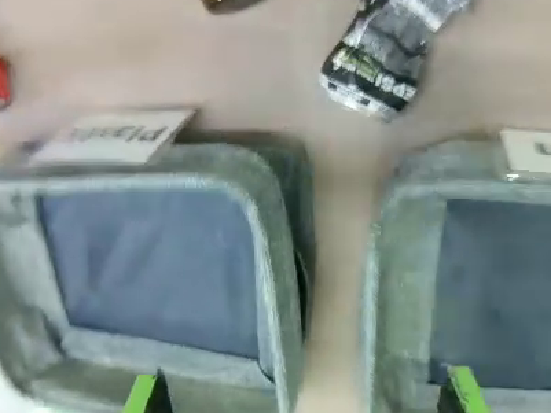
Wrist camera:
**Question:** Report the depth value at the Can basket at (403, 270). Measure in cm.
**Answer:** About 34.7 cm.

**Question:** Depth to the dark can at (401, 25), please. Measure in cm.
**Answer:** It's 27.9 cm away.

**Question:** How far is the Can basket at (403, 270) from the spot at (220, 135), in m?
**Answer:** I'd say 0.170 m.

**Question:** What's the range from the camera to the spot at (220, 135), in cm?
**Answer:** Roughly 37.7 cm.

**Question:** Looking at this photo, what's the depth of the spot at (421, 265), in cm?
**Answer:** 34.4 cm, roughly.

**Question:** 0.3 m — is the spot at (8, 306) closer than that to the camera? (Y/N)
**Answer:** N

